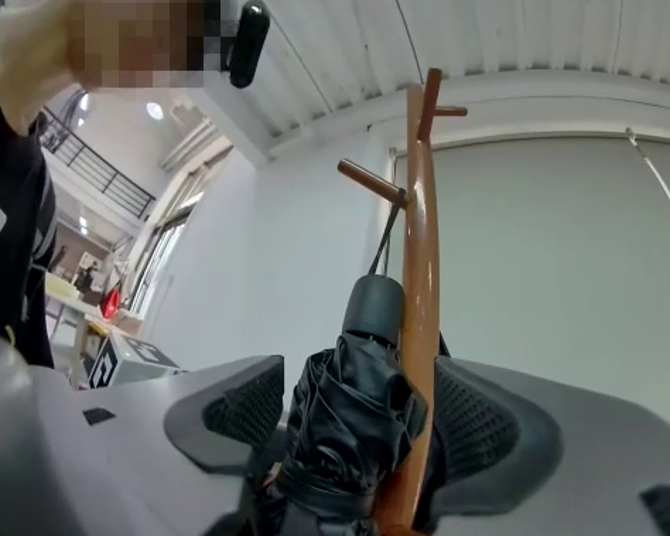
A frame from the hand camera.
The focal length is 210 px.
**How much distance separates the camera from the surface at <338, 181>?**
127 cm, roughly.

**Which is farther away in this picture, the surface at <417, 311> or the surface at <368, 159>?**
Looks like the surface at <368, 159>.

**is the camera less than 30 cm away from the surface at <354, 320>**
Yes.

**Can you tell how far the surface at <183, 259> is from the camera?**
It's about 202 cm away.

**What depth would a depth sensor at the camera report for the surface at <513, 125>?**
The camera is 89 cm from the surface at <513, 125>.

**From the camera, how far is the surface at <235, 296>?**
Close to 129 cm.

